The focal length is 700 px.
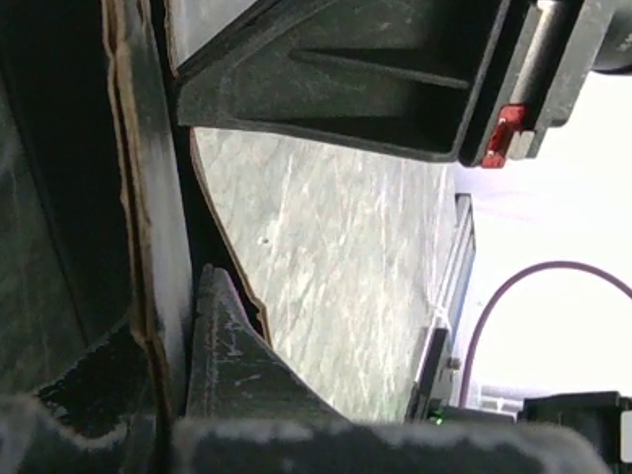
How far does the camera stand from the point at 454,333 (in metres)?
0.70

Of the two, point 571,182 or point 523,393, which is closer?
point 571,182

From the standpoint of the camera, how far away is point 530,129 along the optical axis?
199 mm

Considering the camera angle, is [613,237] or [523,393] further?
[523,393]

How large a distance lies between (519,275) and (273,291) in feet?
1.82

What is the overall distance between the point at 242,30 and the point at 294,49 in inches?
0.59

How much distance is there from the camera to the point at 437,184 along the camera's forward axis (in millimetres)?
610

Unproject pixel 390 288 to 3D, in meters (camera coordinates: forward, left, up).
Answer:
(0.472, -0.047, -0.033)

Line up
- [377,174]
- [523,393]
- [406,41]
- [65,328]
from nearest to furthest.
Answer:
[65,328]
[406,41]
[377,174]
[523,393]

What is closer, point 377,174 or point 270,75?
point 270,75

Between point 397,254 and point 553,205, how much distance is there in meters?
0.31

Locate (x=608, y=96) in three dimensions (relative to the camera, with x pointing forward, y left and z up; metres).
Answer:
(0.652, -0.257, 0.126)

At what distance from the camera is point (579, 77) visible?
0.628ft

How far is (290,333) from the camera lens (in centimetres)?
31.1

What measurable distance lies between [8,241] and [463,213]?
0.63m

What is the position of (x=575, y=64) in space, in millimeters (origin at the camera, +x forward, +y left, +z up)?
(188, -67, 45)

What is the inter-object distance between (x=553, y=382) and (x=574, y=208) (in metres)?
0.25

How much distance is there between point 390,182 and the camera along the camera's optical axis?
0.46 m

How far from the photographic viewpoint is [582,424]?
0.50m

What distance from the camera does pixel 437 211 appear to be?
61.3 cm

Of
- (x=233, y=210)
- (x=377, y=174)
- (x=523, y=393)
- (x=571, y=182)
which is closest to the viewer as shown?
(x=233, y=210)

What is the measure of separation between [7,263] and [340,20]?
105mm

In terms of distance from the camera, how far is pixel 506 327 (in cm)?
85.1
